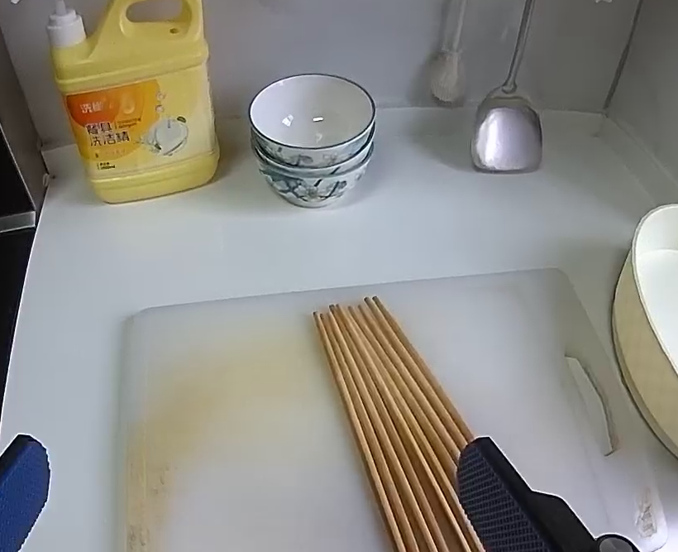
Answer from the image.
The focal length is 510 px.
How much is the distance from the yellow detergent bottle at pixel (136, 108) to the white cutting board at pixel (255, 489)? 33.0cm
Tell me if the white cutting board at pixel (255, 489) is farther away than the yellow detergent bottle at pixel (136, 108). Yes or no? no
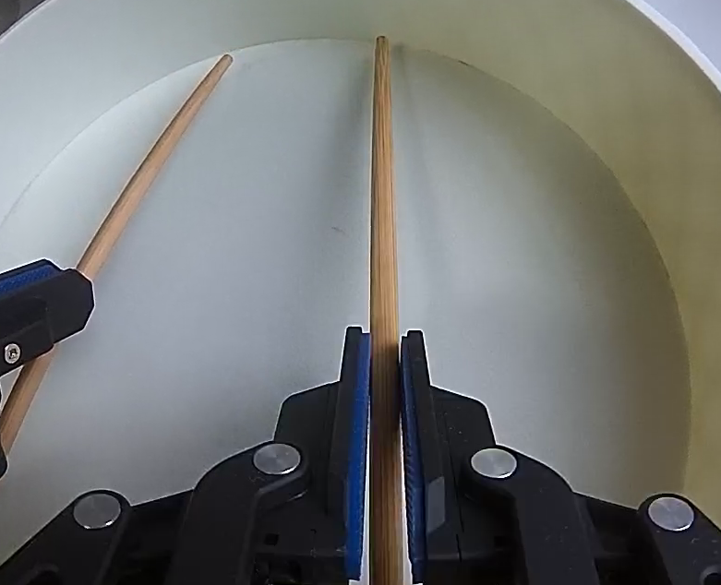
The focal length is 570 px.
How much is the distance from point (610, 539) to point (294, 355)? 10.9cm
Tell me if point (486, 475) is farther away than point (282, 301). Yes or no? no
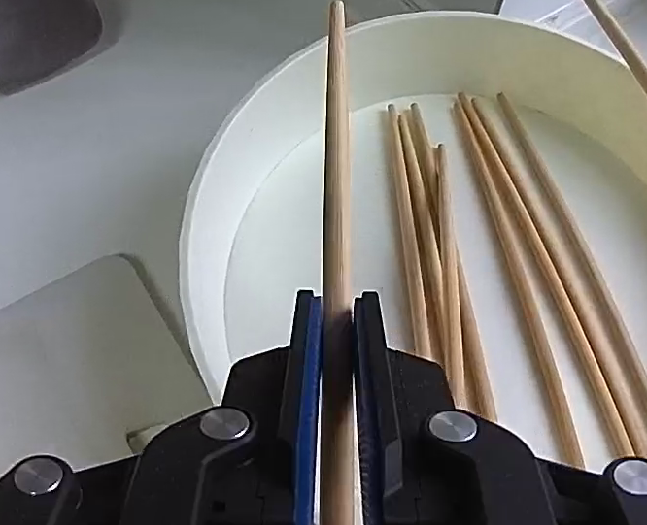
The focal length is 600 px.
How much is the distance from point (80, 334) to the metal spatula at pixel (26, 16)? 20.0cm
Tell me if the long wooden chopstick at pixel (337, 172) is farther away than point (577, 432). Yes or no? no
